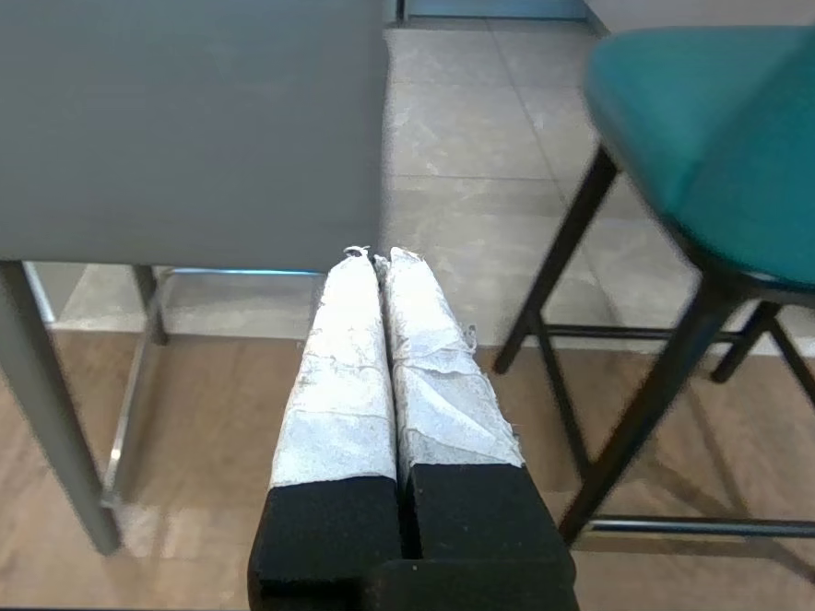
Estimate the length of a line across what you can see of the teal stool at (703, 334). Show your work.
True span ≈ 62.1 cm
Endpoints: (703, 28), (703, 534)
Apparent span = 534 − 28 = 506 px
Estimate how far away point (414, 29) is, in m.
2.39
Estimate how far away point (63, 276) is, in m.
1.23
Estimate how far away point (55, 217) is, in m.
0.47
